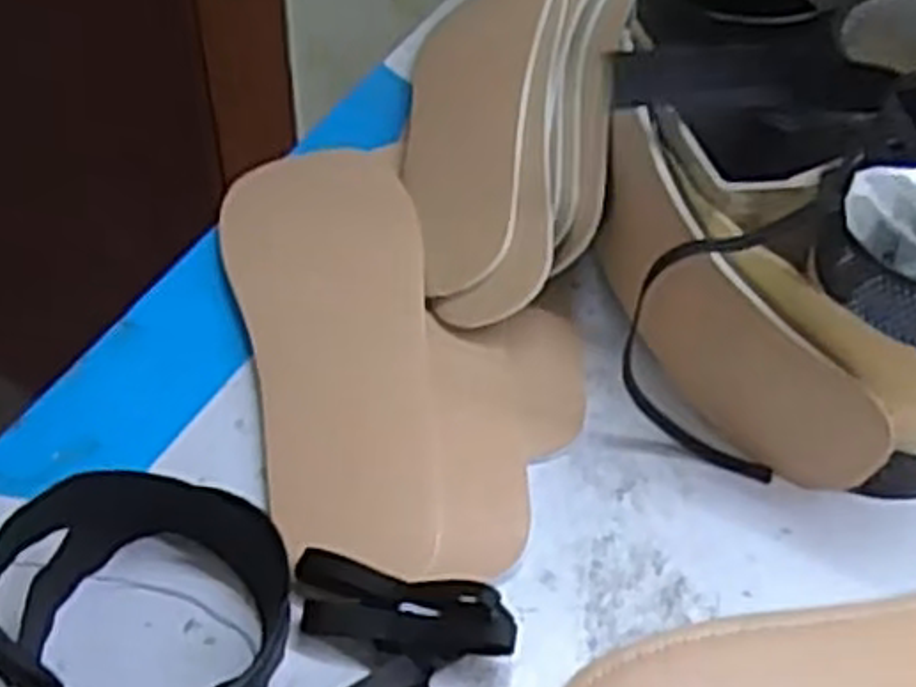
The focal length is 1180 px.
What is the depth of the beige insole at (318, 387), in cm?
46.6
